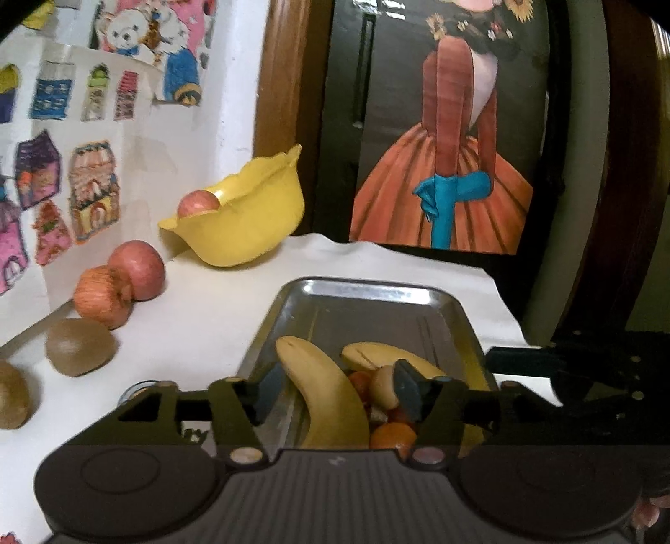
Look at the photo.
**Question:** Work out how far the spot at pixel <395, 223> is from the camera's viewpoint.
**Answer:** It's about 0.827 m away.

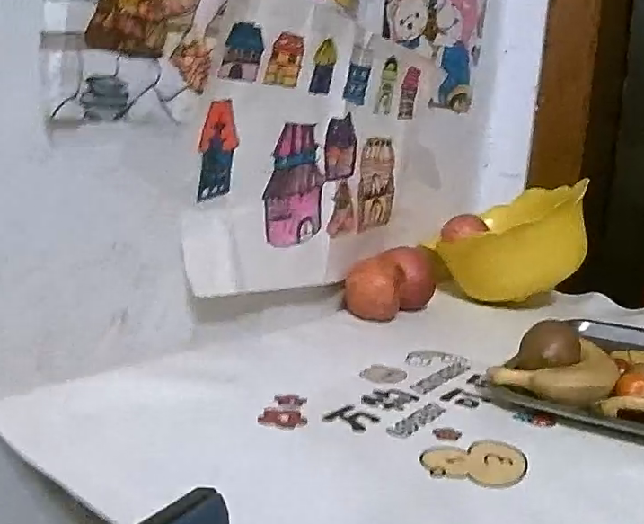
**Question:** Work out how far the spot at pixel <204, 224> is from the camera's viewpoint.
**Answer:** It's about 0.523 m away.

